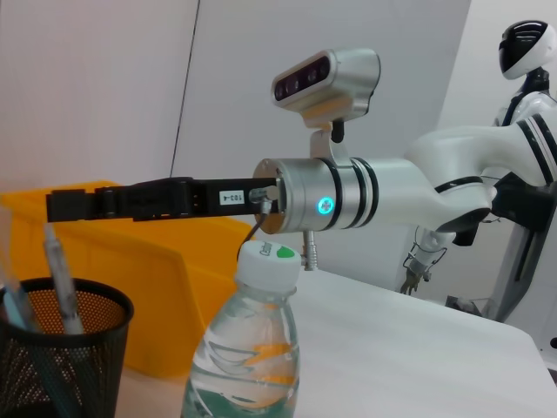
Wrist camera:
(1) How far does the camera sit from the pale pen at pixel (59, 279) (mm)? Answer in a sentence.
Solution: The distance between the lens and the pale pen at pixel (59, 279) is 354mm.
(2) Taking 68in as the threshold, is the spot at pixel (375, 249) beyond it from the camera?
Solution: no
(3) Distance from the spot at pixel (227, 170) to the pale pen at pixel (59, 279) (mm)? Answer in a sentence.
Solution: A string stretched from the pale pen at pixel (59, 279) to the spot at pixel (227, 170) would measure 548mm.
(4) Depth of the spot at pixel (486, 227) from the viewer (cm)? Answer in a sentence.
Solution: From the viewpoint of this photo, the spot at pixel (486, 227) is 248.9cm away.
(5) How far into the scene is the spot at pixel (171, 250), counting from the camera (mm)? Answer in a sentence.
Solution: In this image, the depth of the spot at pixel (171, 250) is roughly 418mm.
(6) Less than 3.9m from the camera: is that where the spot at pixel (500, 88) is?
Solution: yes
